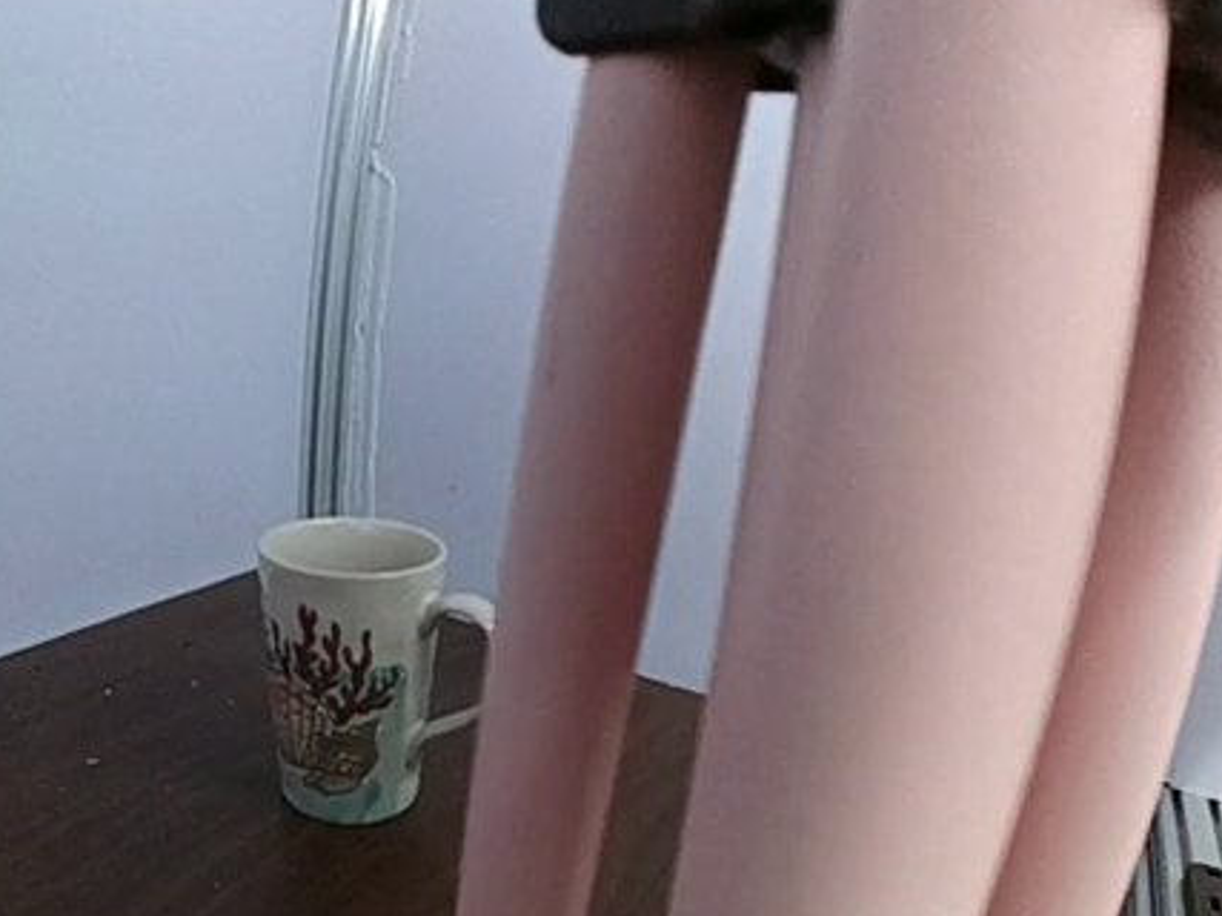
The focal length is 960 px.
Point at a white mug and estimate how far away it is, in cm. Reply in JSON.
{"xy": [359, 605], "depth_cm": 41.8}
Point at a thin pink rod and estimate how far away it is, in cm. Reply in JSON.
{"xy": [656, 118], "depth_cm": 6.6}
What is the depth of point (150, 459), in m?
0.662
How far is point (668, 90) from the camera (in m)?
0.065
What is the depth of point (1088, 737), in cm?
6.8
